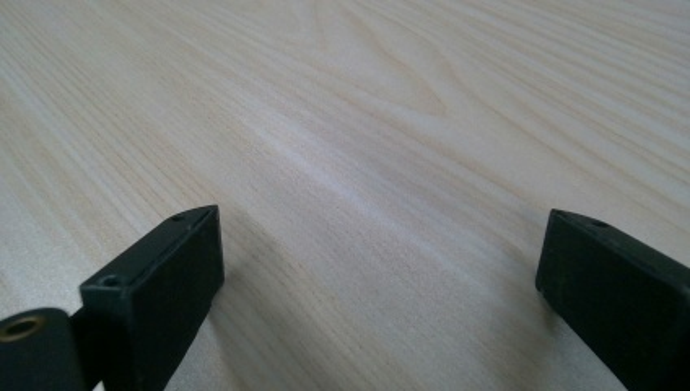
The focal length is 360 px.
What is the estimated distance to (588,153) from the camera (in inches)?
4.73

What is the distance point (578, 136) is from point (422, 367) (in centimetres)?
9.6

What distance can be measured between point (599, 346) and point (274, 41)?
0.144 metres

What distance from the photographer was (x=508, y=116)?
12.8 cm

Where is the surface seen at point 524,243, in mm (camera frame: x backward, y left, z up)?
(-105, -54, -14)

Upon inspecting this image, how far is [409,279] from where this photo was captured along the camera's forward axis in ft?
0.330

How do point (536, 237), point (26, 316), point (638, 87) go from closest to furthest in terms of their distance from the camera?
point (26, 316) → point (536, 237) → point (638, 87)

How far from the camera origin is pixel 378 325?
9.5 centimetres

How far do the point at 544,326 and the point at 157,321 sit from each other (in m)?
0.094

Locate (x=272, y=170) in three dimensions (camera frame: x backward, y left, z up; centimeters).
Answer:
(-11.7, 2.4, 0.8)

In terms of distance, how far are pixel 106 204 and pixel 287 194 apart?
5.7cm

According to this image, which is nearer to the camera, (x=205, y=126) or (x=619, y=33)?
(x=205, y=126)

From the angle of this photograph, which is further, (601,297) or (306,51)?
(306,51)

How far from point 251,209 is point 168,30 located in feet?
0.316

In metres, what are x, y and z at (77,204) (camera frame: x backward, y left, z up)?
(-0.111, 0.085, -0.003)

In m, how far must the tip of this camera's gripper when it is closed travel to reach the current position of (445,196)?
0.024

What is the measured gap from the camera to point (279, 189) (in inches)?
4.48

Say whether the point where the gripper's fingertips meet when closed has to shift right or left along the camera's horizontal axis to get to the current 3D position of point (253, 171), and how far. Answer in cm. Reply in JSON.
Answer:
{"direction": "left", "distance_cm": 3.9}

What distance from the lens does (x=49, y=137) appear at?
124mm

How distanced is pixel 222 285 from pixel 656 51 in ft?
0.613

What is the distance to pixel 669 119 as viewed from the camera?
12.6cm

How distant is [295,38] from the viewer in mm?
147

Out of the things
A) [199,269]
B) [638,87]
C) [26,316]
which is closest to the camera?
[26,316]

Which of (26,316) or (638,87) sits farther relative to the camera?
(638,87)

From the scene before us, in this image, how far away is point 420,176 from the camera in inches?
4.56

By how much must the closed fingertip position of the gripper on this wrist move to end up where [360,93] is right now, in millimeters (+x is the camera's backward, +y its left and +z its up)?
(-20, 3, 45)

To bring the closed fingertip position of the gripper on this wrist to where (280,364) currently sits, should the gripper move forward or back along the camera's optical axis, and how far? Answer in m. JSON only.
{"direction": "back", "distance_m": 0.022}
